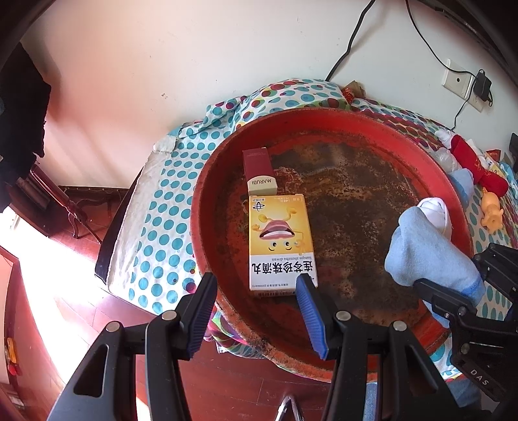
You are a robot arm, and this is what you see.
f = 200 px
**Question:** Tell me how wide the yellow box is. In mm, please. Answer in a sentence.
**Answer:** The width across the yellow box works out to 49 mm.

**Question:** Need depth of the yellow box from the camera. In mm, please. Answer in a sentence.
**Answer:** The distance from the camera to the yellow box comes out to 157 mm.

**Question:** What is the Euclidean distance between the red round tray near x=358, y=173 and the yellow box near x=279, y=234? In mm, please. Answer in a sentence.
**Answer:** Taking depth into account, the red round tray near x=358, y=173 and the yellow box near x=279, y=234 are 151 mm apart.

